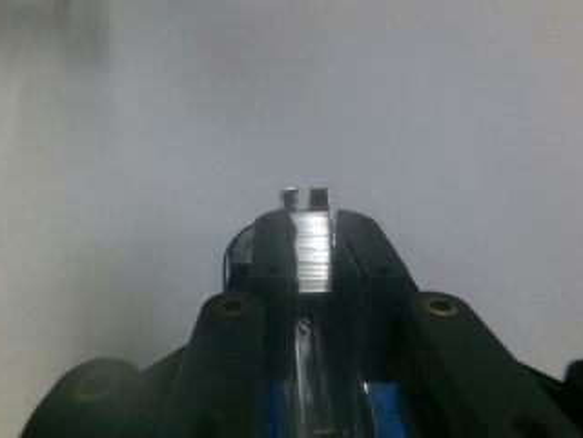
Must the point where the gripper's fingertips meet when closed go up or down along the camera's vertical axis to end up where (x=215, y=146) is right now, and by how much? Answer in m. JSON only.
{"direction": "up", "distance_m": 0.039}

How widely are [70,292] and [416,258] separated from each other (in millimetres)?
131

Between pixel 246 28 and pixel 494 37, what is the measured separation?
13.8cm

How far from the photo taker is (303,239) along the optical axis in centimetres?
9.5

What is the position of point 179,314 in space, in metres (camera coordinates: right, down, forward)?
(-0.040, 0.034, 0.141)

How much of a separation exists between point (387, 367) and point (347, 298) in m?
0.015

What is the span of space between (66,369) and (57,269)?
0.130ft

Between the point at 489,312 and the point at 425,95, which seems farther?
the point at 425,95

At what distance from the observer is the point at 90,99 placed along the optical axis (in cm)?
19.8

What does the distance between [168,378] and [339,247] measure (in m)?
0.046

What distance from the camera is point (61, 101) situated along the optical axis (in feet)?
0.646

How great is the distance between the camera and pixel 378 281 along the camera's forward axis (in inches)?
2.88

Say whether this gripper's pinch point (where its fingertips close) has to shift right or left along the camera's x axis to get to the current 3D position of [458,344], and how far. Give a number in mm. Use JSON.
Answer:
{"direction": "right", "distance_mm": 20}

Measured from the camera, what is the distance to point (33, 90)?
0.662ft

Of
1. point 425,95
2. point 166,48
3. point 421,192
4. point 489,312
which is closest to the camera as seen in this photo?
point 489,312

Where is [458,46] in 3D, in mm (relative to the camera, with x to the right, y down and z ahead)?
(90, -93, 216)

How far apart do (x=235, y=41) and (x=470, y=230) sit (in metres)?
0.159

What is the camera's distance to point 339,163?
0.176m

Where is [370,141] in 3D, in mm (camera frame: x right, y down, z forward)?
(36, -35, 182)

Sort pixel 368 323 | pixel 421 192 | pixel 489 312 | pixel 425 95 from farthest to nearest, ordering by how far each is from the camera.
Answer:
pixel 425 95, pixel 421 192, pixel 489 312, pixel 368 323

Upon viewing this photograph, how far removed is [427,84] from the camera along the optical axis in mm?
201

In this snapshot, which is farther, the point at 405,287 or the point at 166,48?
the point at 166,48

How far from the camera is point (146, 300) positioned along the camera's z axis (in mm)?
143

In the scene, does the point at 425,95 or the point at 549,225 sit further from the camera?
the point at 425,95

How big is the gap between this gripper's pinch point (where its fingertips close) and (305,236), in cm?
1.7

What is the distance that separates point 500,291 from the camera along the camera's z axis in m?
0.146

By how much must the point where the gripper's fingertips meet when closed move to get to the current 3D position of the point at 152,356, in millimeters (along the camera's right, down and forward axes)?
(-52, 41, 21)
